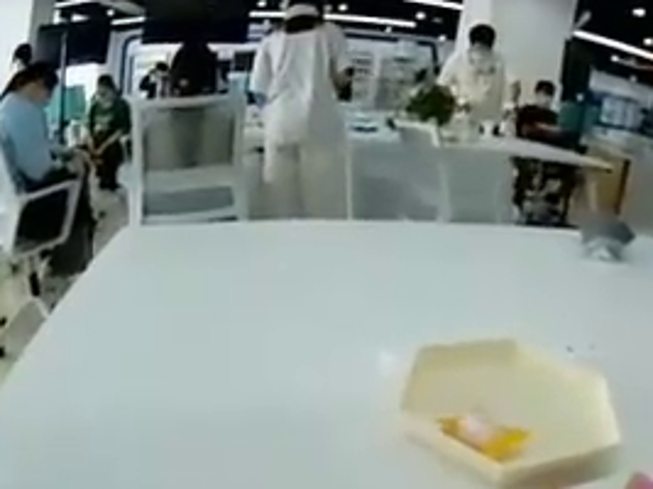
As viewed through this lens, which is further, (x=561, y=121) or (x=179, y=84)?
(x=561, y=121)

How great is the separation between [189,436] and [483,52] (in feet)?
12.720

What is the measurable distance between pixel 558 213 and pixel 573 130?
30.02 inches

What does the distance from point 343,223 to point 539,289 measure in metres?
0.451

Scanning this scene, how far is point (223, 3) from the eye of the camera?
2604 mm

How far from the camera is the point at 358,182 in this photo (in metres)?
1.186

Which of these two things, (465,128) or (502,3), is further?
(502,3)

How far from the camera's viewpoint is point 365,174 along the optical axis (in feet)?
3.914

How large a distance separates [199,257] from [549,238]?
0.733 meters

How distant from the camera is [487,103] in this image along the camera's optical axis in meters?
3.741

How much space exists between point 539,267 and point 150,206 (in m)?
1.605

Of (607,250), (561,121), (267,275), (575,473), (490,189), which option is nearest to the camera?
(575,473)

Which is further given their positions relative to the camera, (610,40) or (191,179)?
(610,40)

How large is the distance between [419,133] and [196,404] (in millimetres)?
1864

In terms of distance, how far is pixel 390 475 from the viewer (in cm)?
37.9

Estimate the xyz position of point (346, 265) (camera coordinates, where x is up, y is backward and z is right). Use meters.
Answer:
(-0.034, -0.846, 0.032)

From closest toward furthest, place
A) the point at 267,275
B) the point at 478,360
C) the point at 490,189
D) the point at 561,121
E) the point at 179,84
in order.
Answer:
1. the point at 478,360
2. the point at 267,275
3. the point at 490,189
4. the point at 179,84
5. the point at 561,121

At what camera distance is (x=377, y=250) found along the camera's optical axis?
928mm

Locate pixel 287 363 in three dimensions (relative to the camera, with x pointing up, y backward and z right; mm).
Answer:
(-124, -551, -45)

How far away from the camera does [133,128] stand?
189.5cm

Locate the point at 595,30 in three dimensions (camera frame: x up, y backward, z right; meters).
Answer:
(2.765, -5.344, 2.993)

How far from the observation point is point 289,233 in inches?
40.07

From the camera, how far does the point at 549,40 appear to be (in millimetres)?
5168
